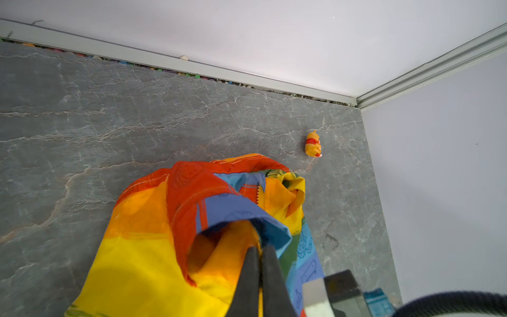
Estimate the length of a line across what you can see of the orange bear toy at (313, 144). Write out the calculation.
Physical size ≈ 4.9 cm
Edges: (313, 131), (313, 156)
Apparent size = 156 - 131 = 25 px
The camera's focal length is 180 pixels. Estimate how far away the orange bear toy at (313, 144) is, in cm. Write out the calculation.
Depth = focal length × physical size / apparent size = 180 × 4.9 / 25 = 35.3 cm
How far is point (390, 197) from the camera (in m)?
0.484
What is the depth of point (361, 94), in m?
0.526
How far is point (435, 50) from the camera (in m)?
0.379
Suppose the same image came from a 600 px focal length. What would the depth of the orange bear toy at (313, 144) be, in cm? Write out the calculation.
Depth = focal length × physical size / apparent size = 600 × 4.9 / 25 = 117.6 cm
